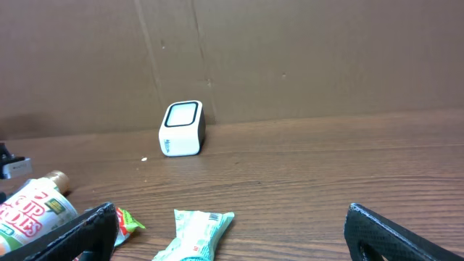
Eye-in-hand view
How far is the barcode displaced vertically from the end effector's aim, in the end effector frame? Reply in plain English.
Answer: Moving 15.5 cm down aligns it.
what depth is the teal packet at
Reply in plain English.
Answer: The camera is 28.8 cm from the teal packet.
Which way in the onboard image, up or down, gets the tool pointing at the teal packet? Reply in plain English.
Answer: Move the hand down.
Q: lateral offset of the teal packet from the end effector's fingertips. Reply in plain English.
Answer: Just about 3.7 cm left.
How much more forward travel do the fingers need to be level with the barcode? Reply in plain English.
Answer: 15.5 cm forward.
